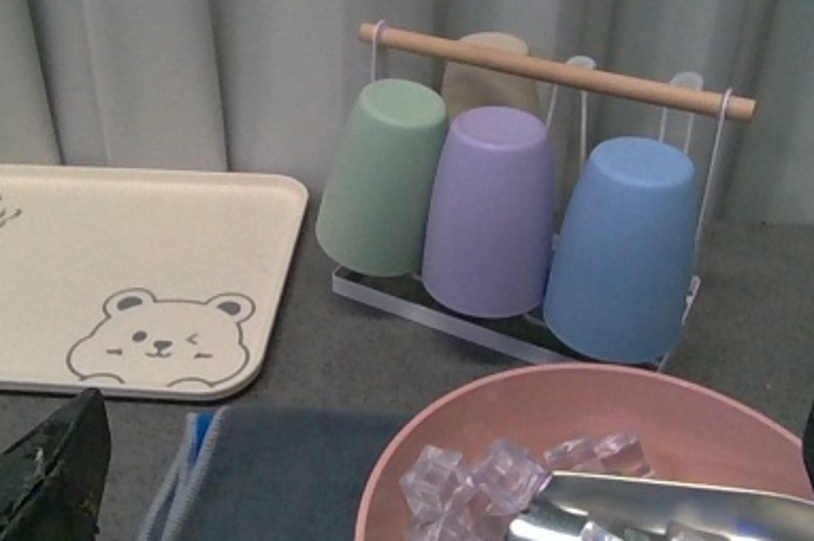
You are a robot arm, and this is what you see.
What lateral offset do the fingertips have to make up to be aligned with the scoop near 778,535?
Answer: The left/right displacement of the scoop near 778,535 relative to the tool tip is 0.140 m right.
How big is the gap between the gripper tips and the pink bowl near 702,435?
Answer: The gap from the gripper tips to the pink bowl is around 0.319 m.
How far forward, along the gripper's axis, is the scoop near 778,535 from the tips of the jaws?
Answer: Depth-wise, along the approach, the scoop near 778,535 lies in front of the fingers by 0.132 m.
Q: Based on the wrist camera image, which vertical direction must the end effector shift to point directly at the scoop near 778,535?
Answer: Going by the hand-eye camera, the hand must shift toward the scoop near 778,535 down.
